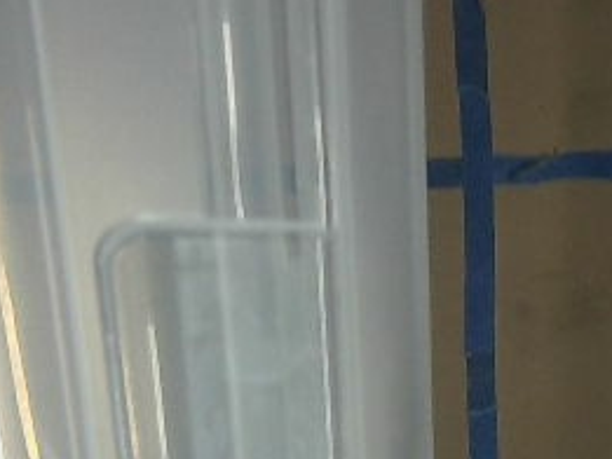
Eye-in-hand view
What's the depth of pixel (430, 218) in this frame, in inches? 14.2 in
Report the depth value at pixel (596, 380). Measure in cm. 36.4 cm
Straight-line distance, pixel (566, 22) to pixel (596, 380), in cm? 12.0 cm
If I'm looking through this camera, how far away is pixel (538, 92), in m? 0.346 m
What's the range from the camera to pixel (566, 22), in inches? 13.4 in
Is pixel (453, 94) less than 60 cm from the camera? yes
